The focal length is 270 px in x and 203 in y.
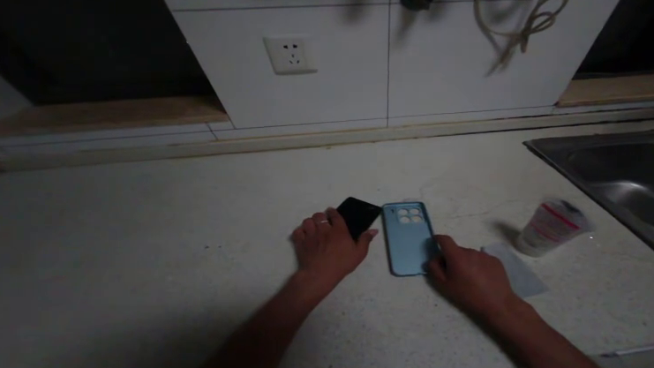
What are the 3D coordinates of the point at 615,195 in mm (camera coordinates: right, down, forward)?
(776, 46, 633)

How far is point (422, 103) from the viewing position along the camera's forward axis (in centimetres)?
61.1

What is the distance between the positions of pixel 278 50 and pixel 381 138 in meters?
0.340

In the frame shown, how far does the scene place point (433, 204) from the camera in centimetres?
51.4

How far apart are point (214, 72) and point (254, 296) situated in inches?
20.90

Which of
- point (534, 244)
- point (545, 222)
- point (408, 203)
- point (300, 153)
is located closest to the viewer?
point (545, 222)

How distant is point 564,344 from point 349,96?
0.621 meters

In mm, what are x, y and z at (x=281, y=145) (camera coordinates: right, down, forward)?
(-108, -126, 698)

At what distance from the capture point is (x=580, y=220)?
0.298 metres

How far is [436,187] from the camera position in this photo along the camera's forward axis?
548 mm

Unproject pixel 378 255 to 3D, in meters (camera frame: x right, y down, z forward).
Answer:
(0.082, 0.146, 0.431)

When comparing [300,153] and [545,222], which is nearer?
[545,222]

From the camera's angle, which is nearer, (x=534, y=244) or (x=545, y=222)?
(x=545, y=222)

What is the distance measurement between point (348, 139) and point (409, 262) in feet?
1.354

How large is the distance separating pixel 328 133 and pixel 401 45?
0.304 m

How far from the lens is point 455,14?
1.452 ft

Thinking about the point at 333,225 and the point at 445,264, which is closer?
the point at 445,264

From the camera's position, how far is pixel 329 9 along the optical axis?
0.448m

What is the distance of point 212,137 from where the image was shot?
27.34 inches

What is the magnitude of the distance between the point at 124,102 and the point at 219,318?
670mm

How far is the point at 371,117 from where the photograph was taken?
0.650m

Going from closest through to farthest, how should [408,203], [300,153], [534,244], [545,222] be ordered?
[545,222]
[534,244]
[408,203]
[300,153]

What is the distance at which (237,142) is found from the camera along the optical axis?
0.696 meters
